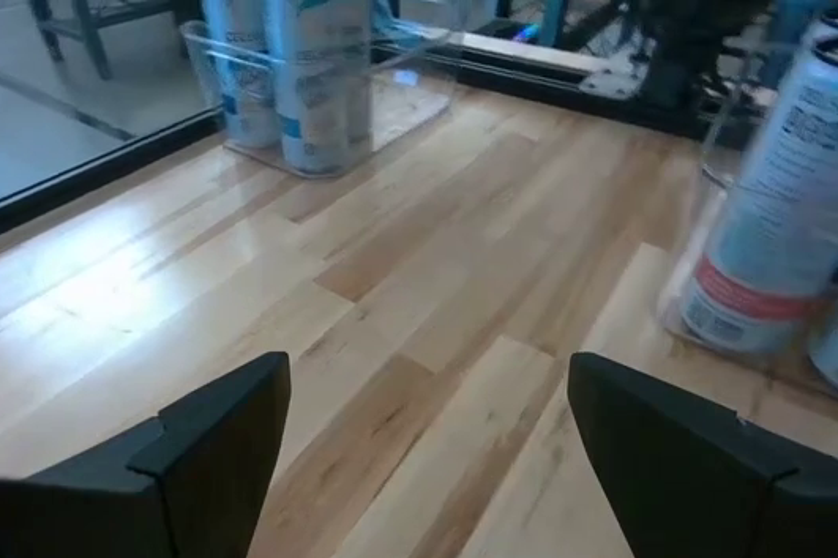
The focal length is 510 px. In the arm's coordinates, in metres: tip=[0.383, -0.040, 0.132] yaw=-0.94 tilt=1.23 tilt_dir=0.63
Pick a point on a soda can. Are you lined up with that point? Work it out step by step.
Soda can: at (248, 71)
Where the gripper would land if lowered straight down: below the image
Gap right in the image ≈ -0.132 m
Gap up in the image ≈ 0.380 m
Image right, in the arm's axes = (cos(yaw), sin(yaw)) = (cos(-0.94), sin(-0.94)) = (0.590, -0.808)
Image up, in the arm's axes = (-sin(yaw), cos(yaw)) = (0.808, 0.590)
Move = gap right × image right + gap up × image up = -0.132 × (0.590, -0.808) + 0.380 × (0.808, 0.590) = (0.229, 0.331) m
Goal = tip + move = (0.383, -0.040) + (0.229, 0.331) = (0.612, 0.291) m
Length of the move = √(0.229² + 0.331²) = 0.402 m
Lined up (within 0.02 m)? 0.402 ≥ 0.02, so no
